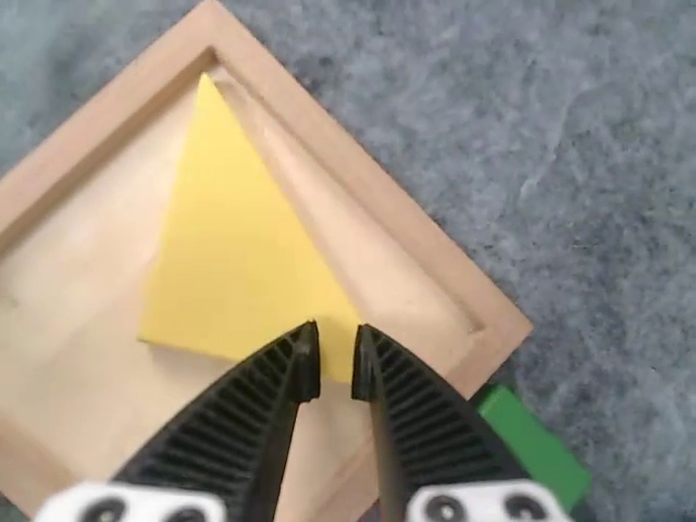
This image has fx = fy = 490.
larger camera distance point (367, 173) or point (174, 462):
point (367, 173)
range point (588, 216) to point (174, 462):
13 cm
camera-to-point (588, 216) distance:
14 cm
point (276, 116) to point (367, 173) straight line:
3 cm
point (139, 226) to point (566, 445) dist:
13 cm
